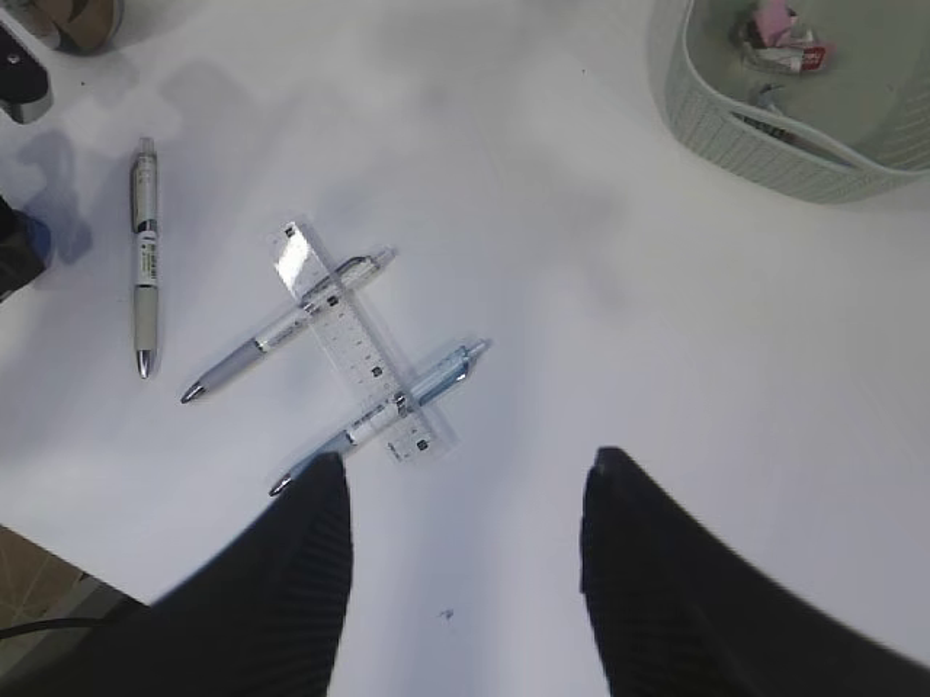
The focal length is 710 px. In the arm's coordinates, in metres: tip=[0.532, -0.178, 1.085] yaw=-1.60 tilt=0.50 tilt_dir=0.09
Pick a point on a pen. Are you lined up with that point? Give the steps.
Pen: at (454, 369)
Going straight down, the gripper lands at: (483, 398)
Error right in the picture ≈ -0.017 m
Error up in the picture ≈ 0.018 m
Picture right, in the arm's axes = (cos(yaw), sin(yaw)) = (cos(-1.60), sin(-1.60)) = (-0.029, -1.000)
Picture up, in the arm's axes = (-sin(yaw), cos(yaw)) = (1.000, -0.029)
Move = error right × picture right + error up × picture up = -0.017 × (-0.029, -1.000) + 0.018 × (1.000, -0.029) = (0.018, 0.016) m
Target = tip + move = (0.532, -0.178) + (0.018, 0.016) = (0.550, -0.162) m
Length of the move = √(0.018² + 0.016²) = 0.024 m
Lined up (within 0.02 m)? 0.024 ≥ 0.02, so no
